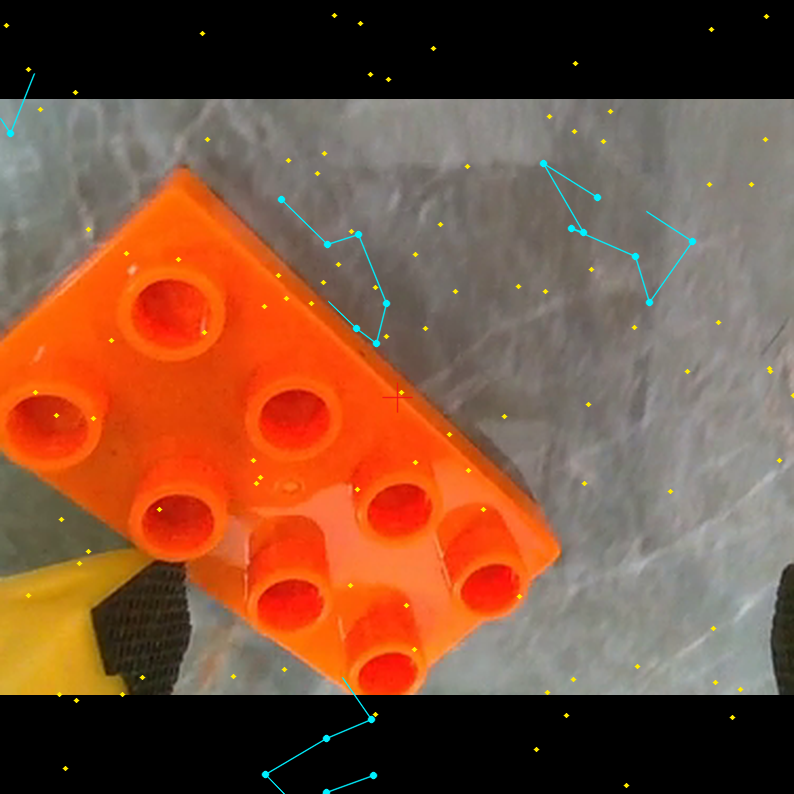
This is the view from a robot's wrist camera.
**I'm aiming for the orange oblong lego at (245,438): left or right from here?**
Left for the orange oblong lego at (245,438).

